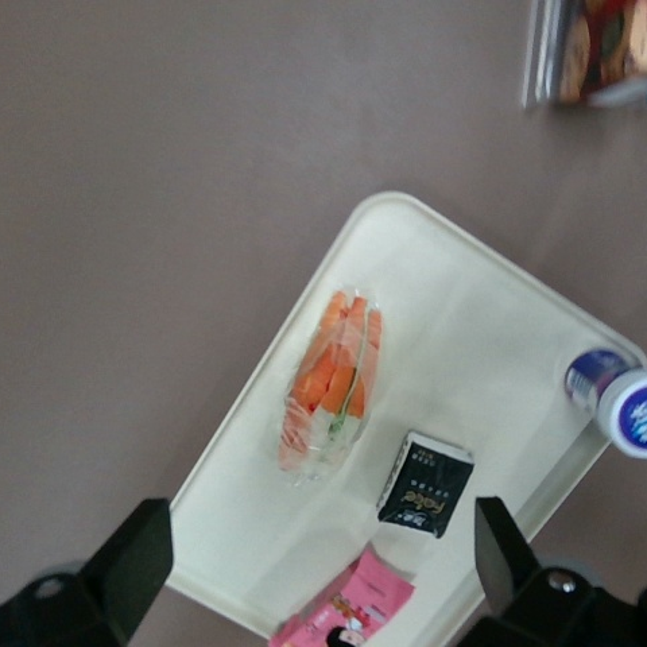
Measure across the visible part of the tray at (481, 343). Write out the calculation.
Physical size ≈ 32.4 cm
Edge pixels: (312, 596), (518, 267)
Size in pixels = sqrt((518 - 312)^2 + (596 - 267)^2) = 388 px
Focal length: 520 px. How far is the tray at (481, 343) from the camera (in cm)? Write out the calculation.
Distance from the camera = focal length * physical size / size in pixels = 520 * 32.4 / 388 = 43.4 cm
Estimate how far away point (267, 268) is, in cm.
38.9
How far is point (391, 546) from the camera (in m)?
0.434
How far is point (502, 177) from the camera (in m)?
0.374
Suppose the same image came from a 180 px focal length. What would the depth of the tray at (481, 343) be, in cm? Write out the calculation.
Distance from the camera = focal length * physical size / size in pixels = 180 * 32.4 / 388 = 15.0 cm
